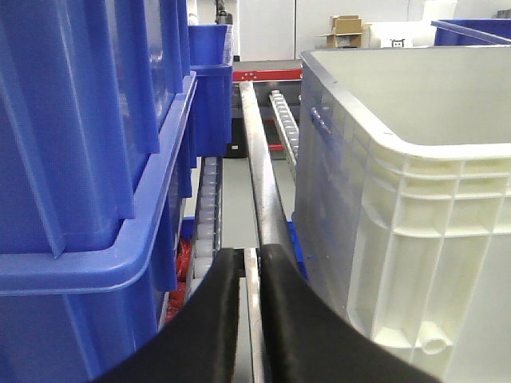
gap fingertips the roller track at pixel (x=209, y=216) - 42.5 centimeters
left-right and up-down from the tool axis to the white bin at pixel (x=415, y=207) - right: 9.2 centimeters, then down: 2.4 centimeters
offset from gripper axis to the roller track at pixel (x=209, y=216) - left: 4.4 centimeters, then down: 18.5 centimeters
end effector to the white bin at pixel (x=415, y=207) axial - 8.9 centimeters
